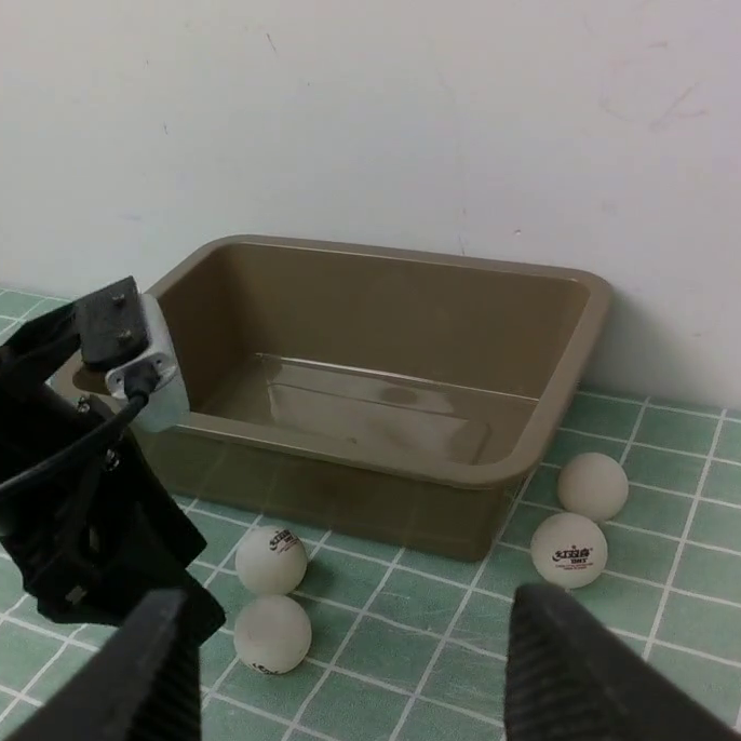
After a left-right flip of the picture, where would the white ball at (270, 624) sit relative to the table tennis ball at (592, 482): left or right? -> Right
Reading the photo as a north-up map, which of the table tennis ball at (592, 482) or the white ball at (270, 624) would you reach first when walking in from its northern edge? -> The table tennis ball
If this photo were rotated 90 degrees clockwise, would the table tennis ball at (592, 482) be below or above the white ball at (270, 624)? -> Below
